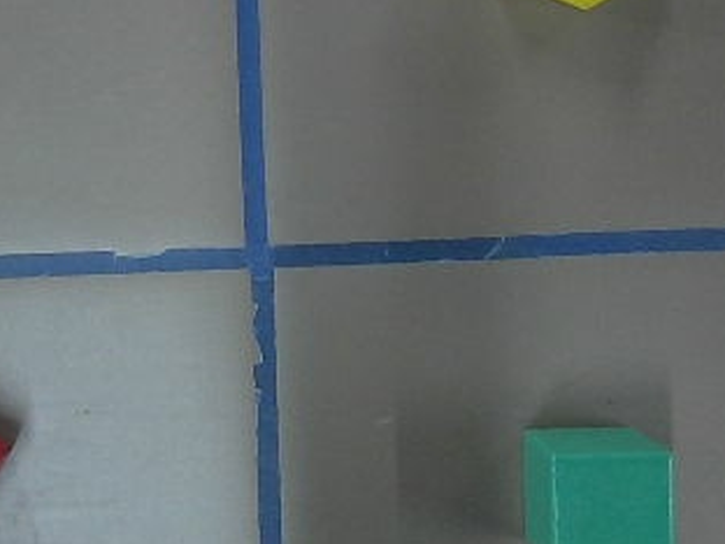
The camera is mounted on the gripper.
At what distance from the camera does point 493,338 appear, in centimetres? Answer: Approximately 47.7 centimetres.
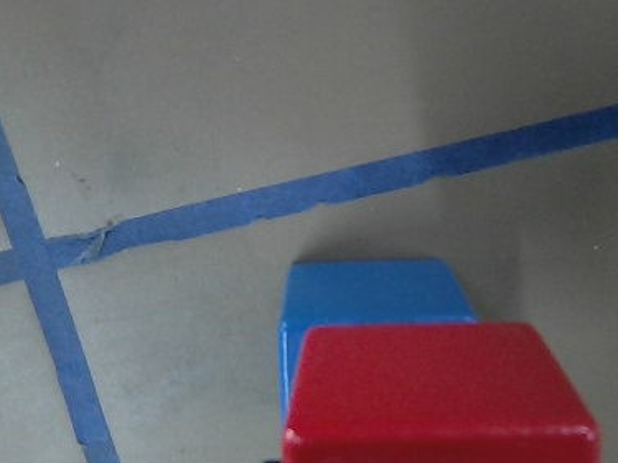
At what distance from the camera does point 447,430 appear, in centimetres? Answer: Approximately 11.5 centimetres.
